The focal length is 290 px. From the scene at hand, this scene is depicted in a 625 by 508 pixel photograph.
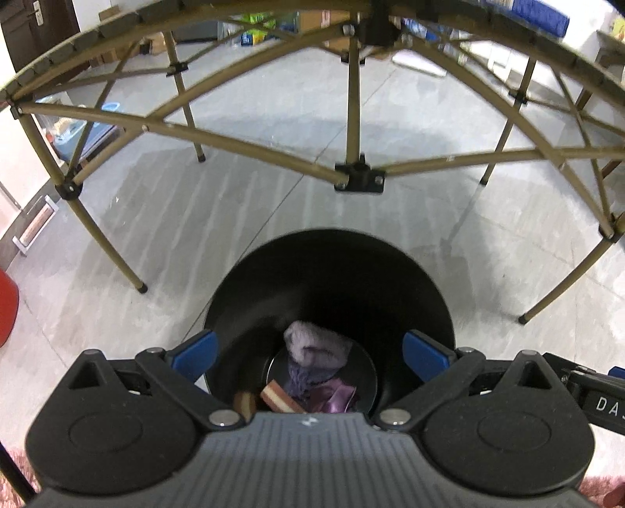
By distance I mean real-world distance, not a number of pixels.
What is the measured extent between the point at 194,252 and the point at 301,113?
0.628m

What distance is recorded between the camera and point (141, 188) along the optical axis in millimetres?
742

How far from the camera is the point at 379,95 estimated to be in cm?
102.0

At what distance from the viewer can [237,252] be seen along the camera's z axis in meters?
0.615

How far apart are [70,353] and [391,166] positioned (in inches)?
28.64

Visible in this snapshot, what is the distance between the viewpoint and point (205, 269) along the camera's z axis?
593 millimetres

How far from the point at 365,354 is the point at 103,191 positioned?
2.934 feet

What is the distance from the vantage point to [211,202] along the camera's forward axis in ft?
2.288

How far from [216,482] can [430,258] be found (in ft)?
2.064

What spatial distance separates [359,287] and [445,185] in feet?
1.789

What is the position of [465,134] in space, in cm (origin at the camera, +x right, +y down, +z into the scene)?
(56.8, -46.6, 89.0)

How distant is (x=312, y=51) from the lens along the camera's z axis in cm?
135.7

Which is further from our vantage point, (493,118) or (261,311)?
(493,118)

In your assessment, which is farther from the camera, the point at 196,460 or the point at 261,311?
the point at 261,311

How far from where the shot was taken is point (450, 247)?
618mm

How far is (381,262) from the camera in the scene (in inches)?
11.84

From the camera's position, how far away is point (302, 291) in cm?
37.8

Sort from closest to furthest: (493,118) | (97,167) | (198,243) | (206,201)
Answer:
1. (97,167)
2. (198,243)
3. (206,201)
4. (493,118)

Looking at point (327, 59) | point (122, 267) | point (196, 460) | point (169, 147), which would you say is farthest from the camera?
point (327, 59)

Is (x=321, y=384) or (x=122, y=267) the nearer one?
(x=321, y=384)

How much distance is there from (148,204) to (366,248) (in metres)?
0.660

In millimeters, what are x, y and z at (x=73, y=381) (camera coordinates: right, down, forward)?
(-75, 38, 63)

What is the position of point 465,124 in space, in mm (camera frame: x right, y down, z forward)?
(607, -537, 935)
